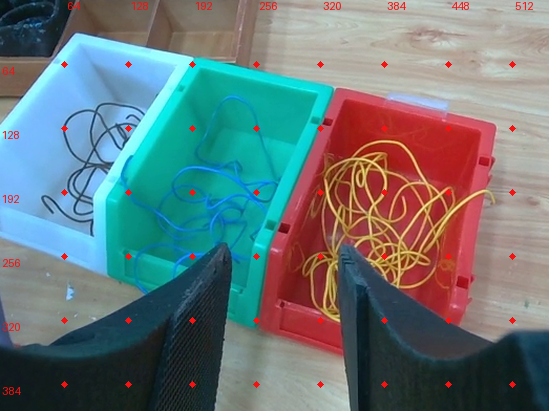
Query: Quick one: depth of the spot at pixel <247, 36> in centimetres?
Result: About 45.9 centimeters from the camera.
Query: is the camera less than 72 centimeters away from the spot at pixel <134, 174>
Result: Yep
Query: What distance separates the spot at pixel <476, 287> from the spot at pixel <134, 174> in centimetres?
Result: It's about 26.5 centimeters.
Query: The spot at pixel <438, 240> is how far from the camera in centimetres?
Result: 34.0 centimeters from the camera.
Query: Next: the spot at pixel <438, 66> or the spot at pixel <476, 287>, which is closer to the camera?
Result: Should be the spot at pixel <476, 287>.
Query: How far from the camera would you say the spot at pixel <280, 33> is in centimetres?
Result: It's 48.9 centimeters away.
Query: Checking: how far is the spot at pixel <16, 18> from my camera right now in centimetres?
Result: 46.9 centimeters from the camera.
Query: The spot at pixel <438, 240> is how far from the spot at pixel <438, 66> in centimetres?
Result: About 19.7 centimeters apart.
